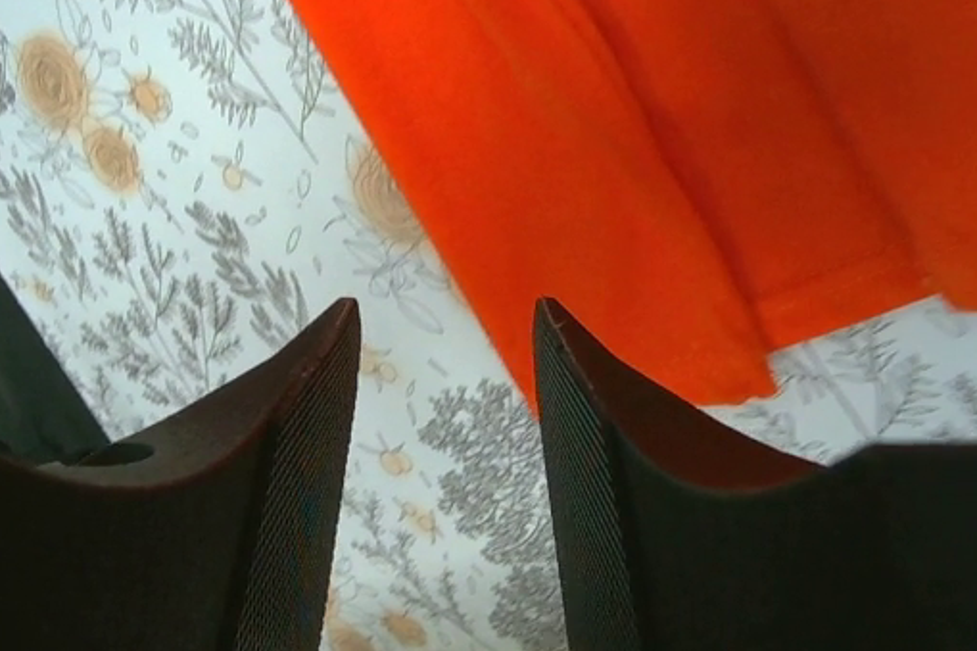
Is the gripper to the left of the orange-red fabric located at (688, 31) in the image? Reply YES or NO. YES
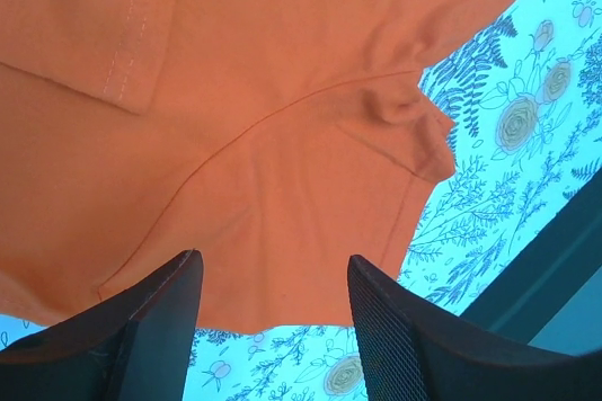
Is the gripper to the left of the floral cloth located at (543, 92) in the image? Reply YES or NO. YES
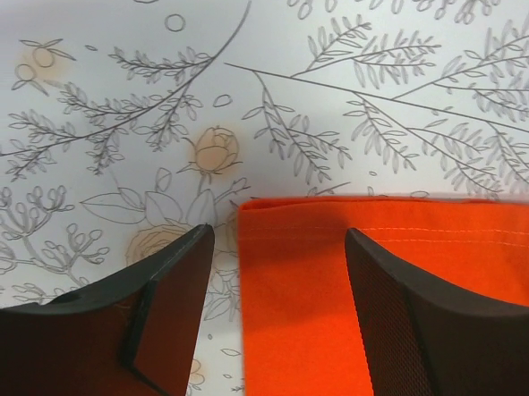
Is the gripper to the left of the orange fabric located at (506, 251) in the image? Reply YES or NO. YES
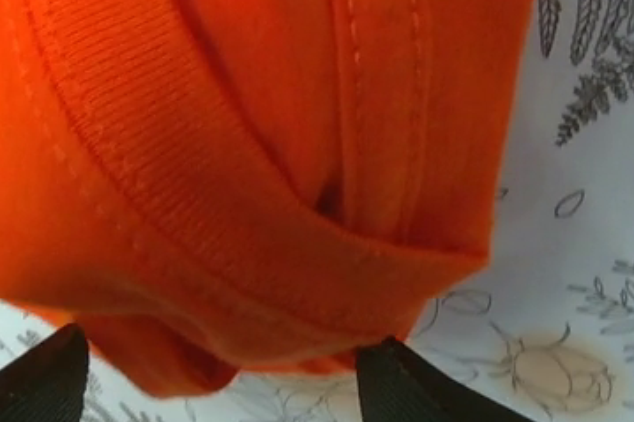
Is the gripper to the left of the floral cloth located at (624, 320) in the image? Reply YES or NO. YES
